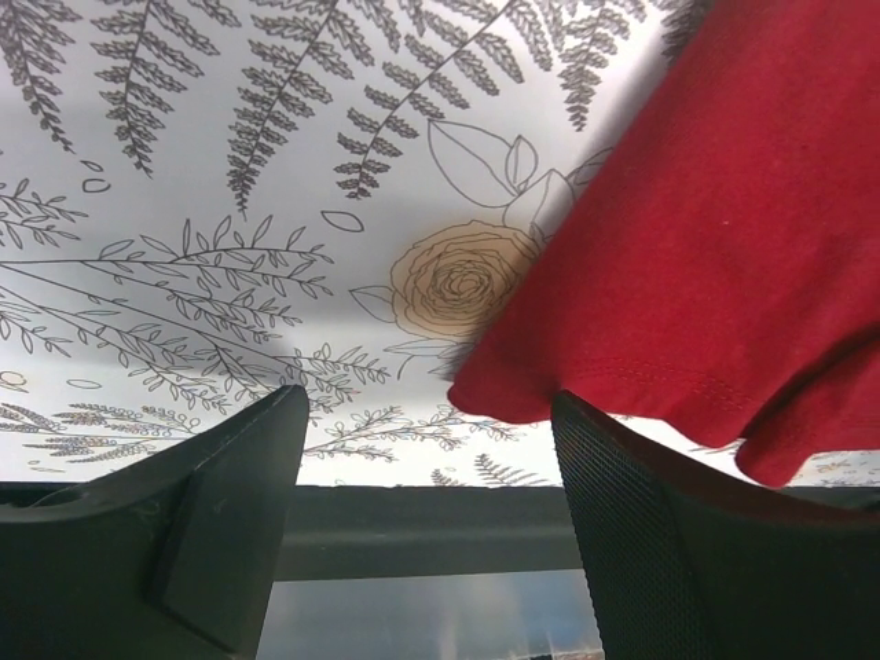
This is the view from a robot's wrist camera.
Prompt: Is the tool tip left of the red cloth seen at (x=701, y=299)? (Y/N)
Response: Y

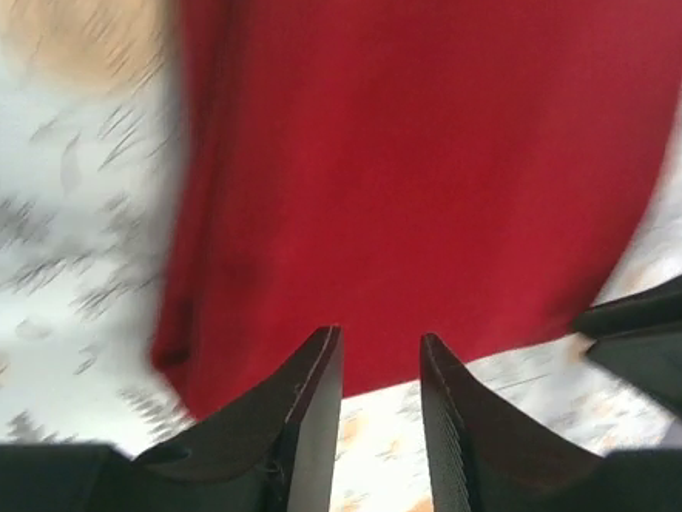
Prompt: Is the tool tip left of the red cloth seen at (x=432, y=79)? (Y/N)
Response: Y

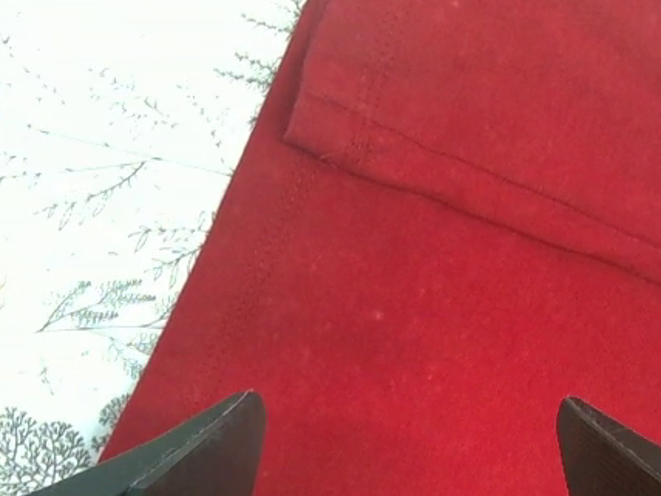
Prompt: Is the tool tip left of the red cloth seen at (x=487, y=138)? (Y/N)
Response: Y

